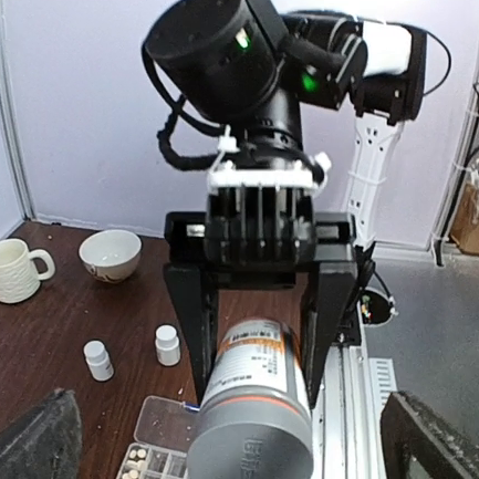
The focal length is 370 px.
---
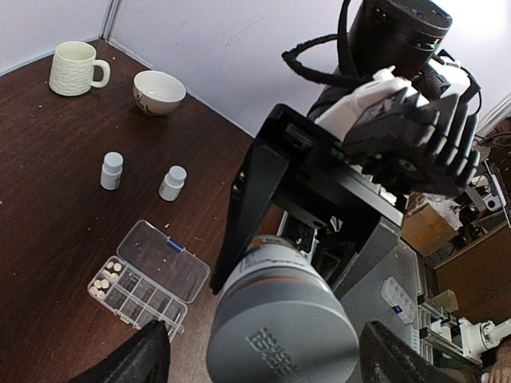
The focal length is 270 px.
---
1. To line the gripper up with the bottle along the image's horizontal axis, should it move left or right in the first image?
left
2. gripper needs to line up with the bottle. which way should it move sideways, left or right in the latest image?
left
